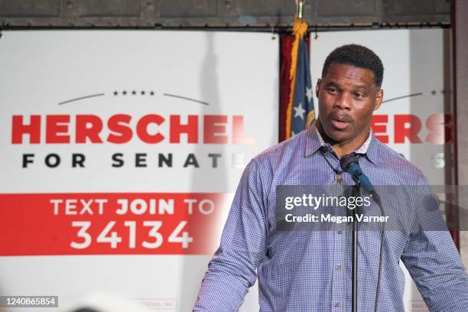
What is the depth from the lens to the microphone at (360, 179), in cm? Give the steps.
Edges: (353, 153), (379, 205)
Actual size parallel to the image plane ≈ 12.8 cm
Size in pixels = sqrt((379 - 353)^2 + (205 - 153)^2) = 58 px
Focal length ≈ 1290 px
Depth = focal length * actual size / size in pixels = 1290 * 12.8 / 58 = 284.7 cm
